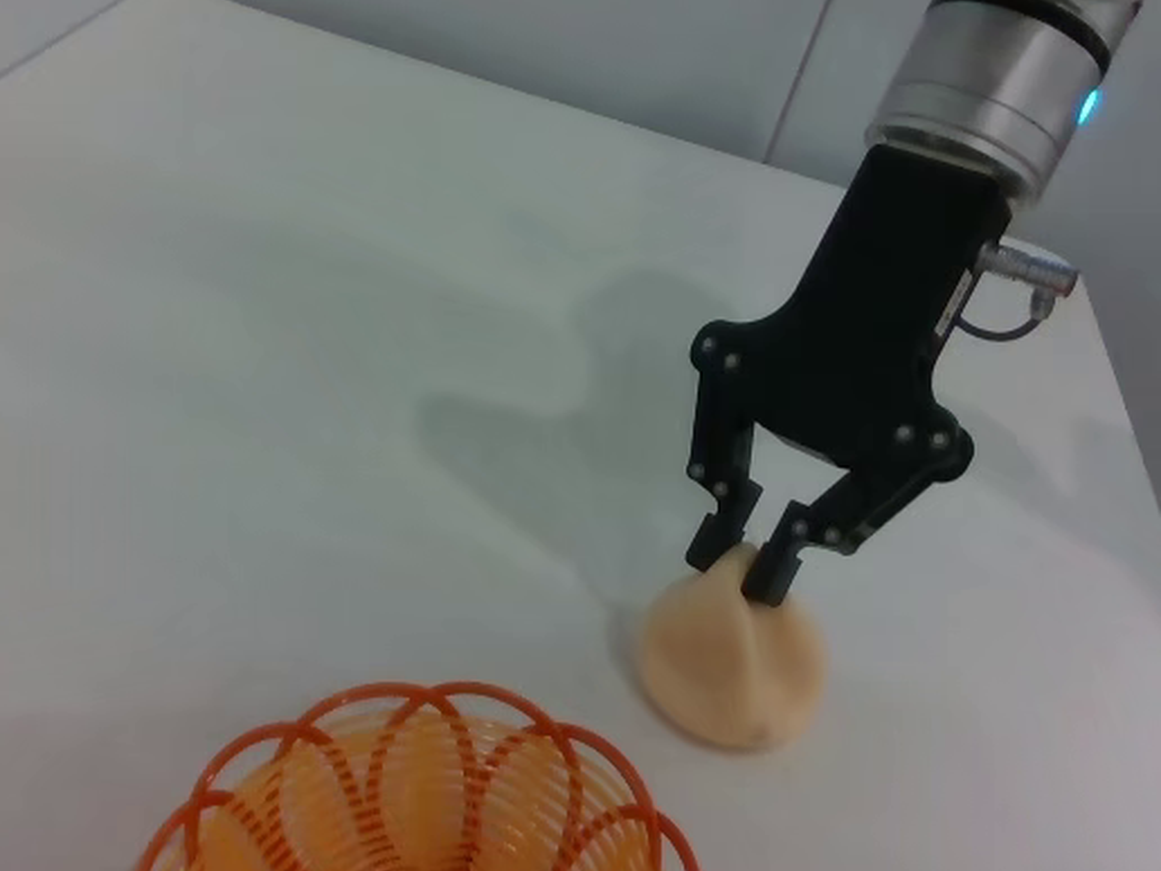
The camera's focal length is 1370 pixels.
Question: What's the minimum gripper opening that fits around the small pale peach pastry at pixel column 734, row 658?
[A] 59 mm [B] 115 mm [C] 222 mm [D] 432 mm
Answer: [A]

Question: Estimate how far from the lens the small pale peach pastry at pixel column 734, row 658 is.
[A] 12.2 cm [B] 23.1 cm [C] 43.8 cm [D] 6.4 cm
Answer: [C]

